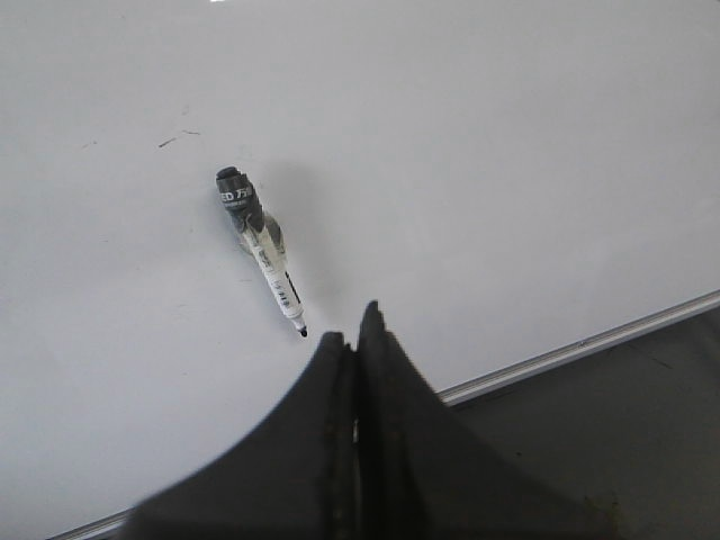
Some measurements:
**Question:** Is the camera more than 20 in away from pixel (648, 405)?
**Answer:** Yes.

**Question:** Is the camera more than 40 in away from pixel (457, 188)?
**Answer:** No.

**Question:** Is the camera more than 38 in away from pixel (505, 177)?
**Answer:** No.

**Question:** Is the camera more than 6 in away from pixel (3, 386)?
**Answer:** Yes.

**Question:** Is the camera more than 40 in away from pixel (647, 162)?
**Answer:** No.

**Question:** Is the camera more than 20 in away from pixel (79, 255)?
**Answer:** No.

